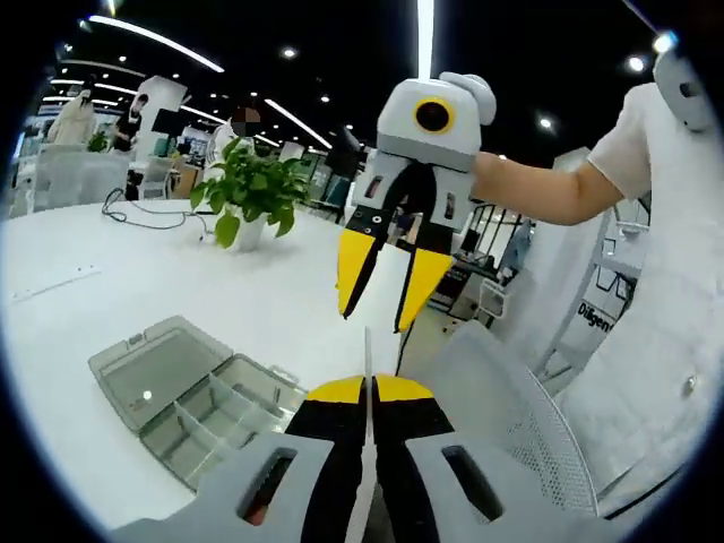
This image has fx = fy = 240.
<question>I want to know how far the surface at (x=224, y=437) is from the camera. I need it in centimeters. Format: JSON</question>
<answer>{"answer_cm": 16}</answer>
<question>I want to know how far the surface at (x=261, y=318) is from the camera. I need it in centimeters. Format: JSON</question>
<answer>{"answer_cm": 38}</answer>
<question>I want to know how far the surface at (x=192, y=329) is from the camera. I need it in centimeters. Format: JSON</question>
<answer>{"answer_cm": 24}</answer>
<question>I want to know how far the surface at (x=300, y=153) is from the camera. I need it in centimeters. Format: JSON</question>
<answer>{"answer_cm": 508}</answer>
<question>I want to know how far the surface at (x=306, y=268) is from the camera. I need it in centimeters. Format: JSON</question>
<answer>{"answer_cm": 69}</answer>
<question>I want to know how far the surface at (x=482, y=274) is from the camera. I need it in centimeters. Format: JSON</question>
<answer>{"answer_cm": 271}</answer>
